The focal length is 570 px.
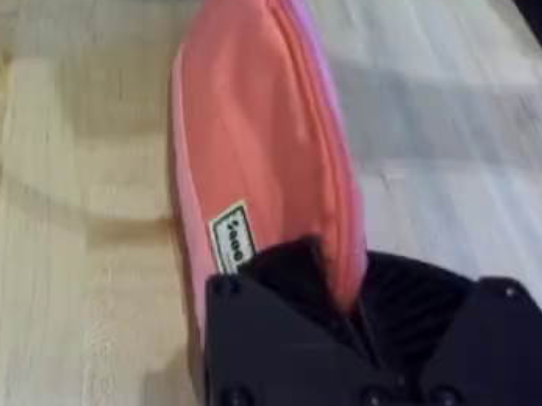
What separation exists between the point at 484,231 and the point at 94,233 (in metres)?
0.212

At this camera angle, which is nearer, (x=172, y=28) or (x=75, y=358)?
(x=75, y=358)

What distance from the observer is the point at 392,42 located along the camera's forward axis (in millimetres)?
404

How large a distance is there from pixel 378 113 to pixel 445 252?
9.7 centimetres

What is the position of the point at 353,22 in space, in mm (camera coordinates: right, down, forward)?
(56, -125, 405)

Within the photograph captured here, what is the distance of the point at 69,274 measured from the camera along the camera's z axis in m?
0.248

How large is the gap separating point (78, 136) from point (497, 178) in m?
0.245

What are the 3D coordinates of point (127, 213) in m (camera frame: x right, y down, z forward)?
(-0.071, 0.005, 0.273)

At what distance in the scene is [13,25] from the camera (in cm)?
31.9

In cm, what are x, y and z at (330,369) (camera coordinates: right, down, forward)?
(1.3, 3.8, 13.3)

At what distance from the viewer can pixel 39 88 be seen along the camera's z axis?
299 millimetres

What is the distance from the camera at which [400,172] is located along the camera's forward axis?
0.339 metres

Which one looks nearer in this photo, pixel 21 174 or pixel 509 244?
pixel 21 174

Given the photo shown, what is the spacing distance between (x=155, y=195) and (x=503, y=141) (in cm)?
22.6

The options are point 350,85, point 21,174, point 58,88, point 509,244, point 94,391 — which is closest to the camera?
point 94,391

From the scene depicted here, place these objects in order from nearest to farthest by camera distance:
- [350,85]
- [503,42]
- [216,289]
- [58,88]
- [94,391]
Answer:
[216,289] → [94,391] → [58,88] → [350,85] → [503,42]

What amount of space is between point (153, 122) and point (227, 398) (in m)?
0.211

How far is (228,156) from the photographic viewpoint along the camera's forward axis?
217mm

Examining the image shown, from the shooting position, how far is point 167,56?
0.339 meters

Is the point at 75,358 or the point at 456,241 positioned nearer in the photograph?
the point at 75,358

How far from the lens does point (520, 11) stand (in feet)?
1.536

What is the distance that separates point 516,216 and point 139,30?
9.74 inches

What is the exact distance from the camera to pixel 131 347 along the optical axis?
23.9cm
